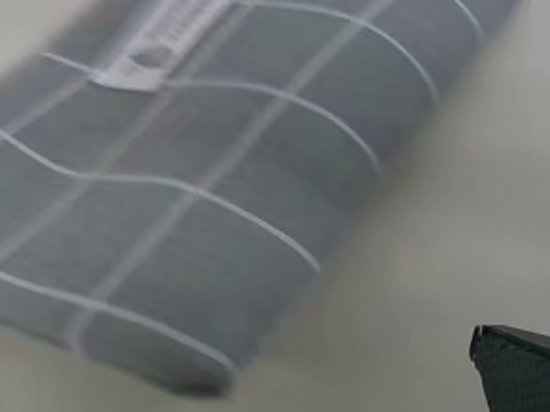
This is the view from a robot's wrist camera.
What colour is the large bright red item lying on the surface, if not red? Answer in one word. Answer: Grey
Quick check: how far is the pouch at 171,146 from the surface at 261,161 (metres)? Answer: approximately 0.026 m
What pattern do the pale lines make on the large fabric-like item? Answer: The pale lines form a checked grid pattern.
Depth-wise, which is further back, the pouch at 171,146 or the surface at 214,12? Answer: the surface at 214,12
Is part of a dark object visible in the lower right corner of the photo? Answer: Yes, part of a dark object is visible in the lower right corner.
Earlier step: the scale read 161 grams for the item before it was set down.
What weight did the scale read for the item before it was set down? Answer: The scale read 161 grams.
